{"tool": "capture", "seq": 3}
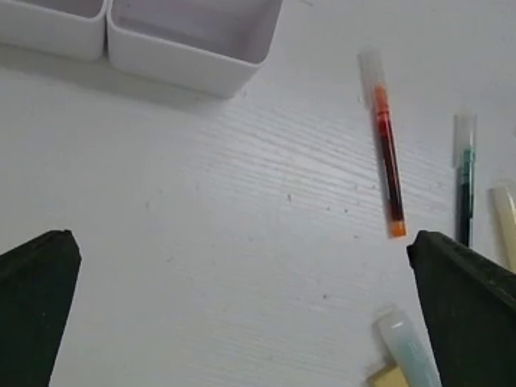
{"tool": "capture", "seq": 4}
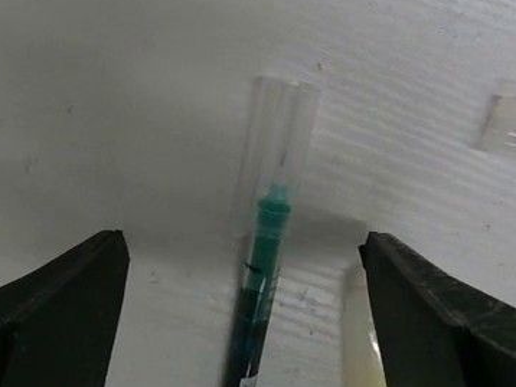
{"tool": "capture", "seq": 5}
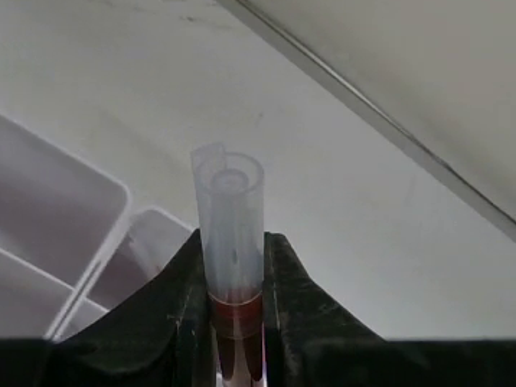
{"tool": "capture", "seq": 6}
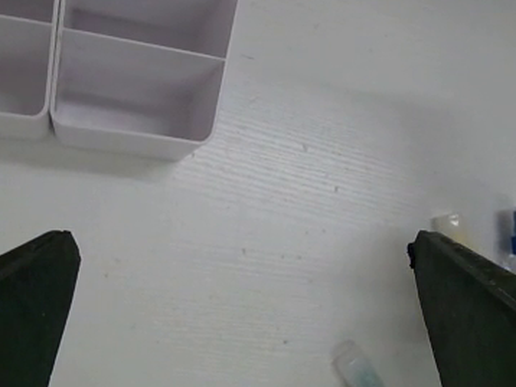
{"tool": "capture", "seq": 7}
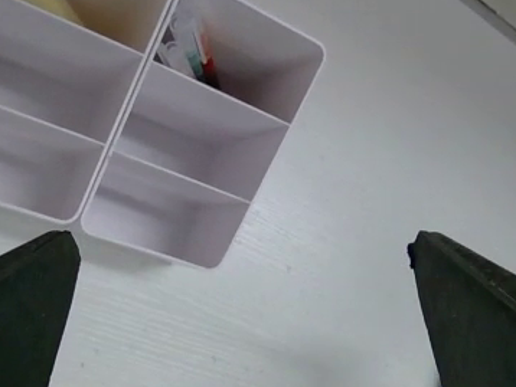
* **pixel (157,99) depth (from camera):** 0.367 meters.
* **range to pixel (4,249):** 0.374 meters.
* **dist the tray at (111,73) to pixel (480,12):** 0.432 meters.
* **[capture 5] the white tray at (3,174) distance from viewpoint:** 0.299 meters.
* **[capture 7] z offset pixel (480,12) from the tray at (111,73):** 0.251 meters.
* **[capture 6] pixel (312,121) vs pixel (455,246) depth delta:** 0.316 meters.
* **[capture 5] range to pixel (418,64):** 0.458 meters.
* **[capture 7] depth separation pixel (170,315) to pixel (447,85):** 0.144 meters.
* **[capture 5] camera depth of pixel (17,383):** 0.036 meters.
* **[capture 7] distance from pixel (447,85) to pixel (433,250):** 0.473 meters.
